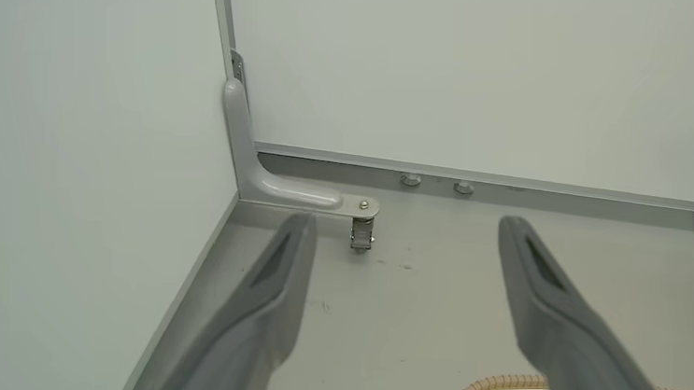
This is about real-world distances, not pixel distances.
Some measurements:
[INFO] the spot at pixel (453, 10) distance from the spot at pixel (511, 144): 9.2 in
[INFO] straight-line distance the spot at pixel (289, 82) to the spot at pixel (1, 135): 18.3 in
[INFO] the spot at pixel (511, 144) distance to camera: 28.1 in
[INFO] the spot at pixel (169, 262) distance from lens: 20.1 in
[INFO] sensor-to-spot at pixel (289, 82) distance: 27.9 in
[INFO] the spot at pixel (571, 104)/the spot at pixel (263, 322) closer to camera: the spot at pixel (263, 322)
